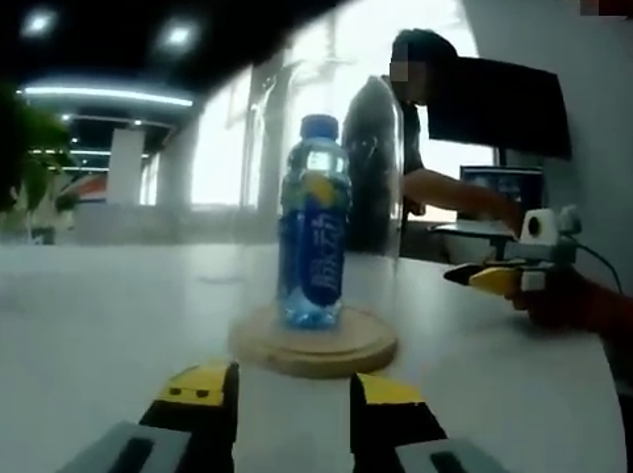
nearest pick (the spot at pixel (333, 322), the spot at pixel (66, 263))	The spot at pixel (333, 322).
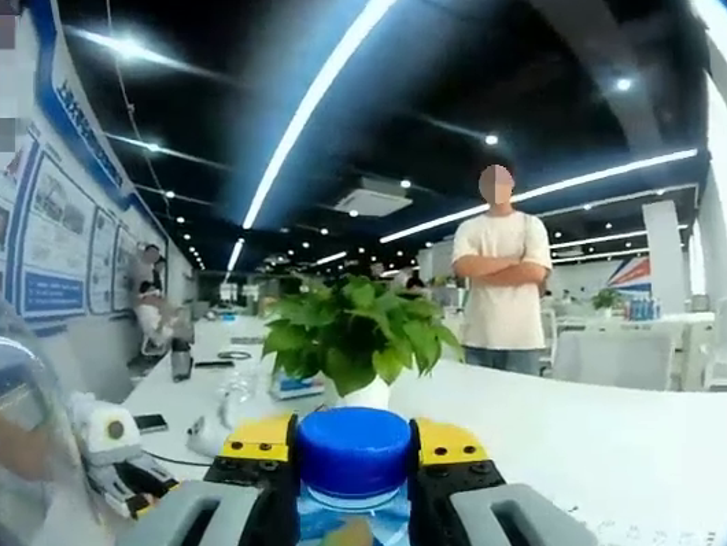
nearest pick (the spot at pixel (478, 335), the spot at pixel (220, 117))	The spot at pixel (478, 335).
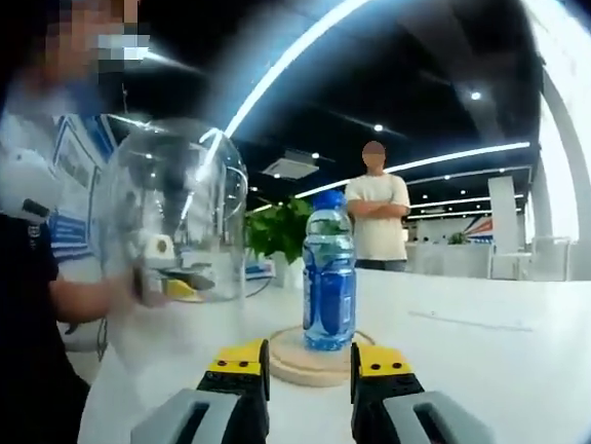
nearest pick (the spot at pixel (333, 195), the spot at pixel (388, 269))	The spot at pixel (333, 195).
